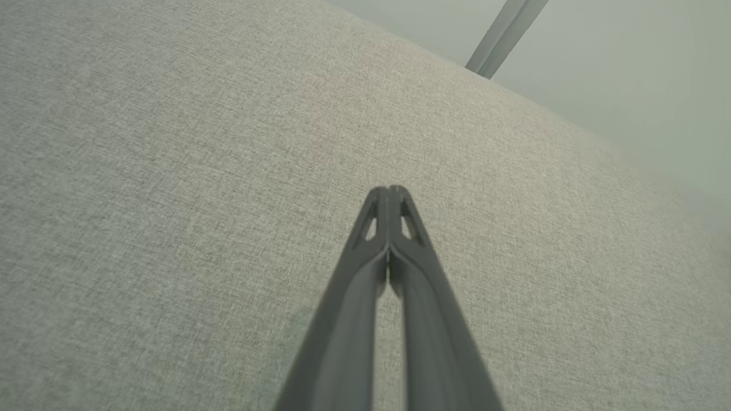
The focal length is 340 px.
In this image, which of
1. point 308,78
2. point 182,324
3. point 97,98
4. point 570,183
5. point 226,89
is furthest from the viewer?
point 570,183

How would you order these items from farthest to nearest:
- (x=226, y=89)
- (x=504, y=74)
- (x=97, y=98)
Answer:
(x=504, y=74), (x=226, y=89), (x=97, y=98)

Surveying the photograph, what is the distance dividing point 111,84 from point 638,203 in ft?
1.402

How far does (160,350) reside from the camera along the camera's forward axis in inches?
4.80

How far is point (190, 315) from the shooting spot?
130mm

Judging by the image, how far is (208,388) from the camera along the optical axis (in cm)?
12.2

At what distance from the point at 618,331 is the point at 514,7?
22.18 inches

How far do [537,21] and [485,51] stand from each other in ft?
0.333

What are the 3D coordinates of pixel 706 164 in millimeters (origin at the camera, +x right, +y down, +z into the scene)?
(800, -92, 722)

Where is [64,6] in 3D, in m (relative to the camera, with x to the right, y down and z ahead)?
(-0.181, -0.119, 0.190)

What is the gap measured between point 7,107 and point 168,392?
144 mm

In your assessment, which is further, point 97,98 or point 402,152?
point 402,152

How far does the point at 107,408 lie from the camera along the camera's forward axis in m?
0.110

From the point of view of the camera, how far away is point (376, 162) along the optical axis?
207 mm

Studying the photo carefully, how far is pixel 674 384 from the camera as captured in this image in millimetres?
196

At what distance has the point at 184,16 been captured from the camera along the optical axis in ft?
0.732

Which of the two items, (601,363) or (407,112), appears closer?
(601,363)

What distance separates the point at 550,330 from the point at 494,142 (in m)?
0.150

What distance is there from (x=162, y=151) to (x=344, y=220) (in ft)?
0.304

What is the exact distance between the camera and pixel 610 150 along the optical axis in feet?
1.241

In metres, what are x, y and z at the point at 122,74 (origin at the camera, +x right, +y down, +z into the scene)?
(-0.130, -0.070, 0.176)

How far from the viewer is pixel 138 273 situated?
13.1 cm

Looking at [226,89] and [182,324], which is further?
[226,89]
